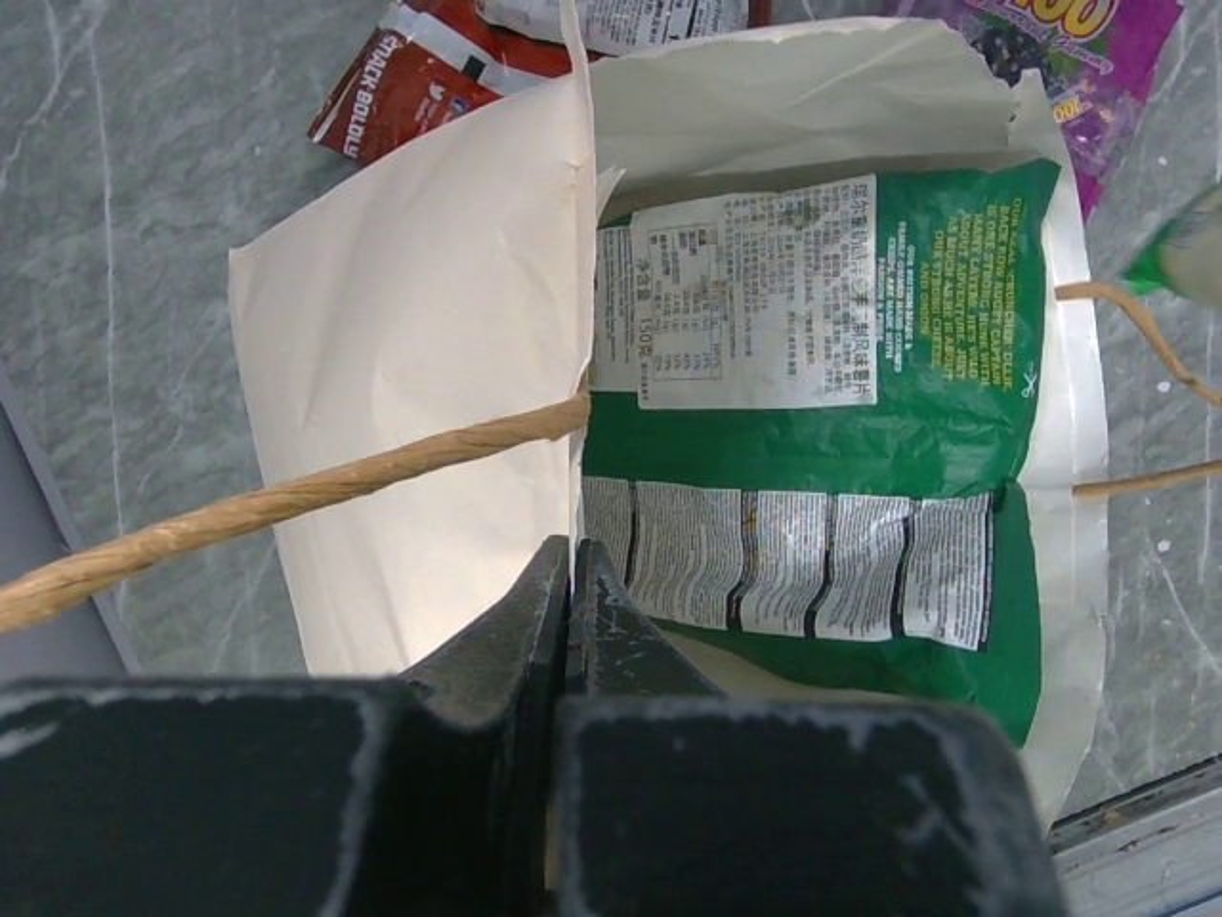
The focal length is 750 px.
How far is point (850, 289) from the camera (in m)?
0.254
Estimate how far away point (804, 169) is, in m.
0.260
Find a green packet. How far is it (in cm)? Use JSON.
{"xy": [816, 367], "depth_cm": 26.2}
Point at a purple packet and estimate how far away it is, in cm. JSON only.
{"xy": [1093, 48], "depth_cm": 37.1}
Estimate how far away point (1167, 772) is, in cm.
45.4
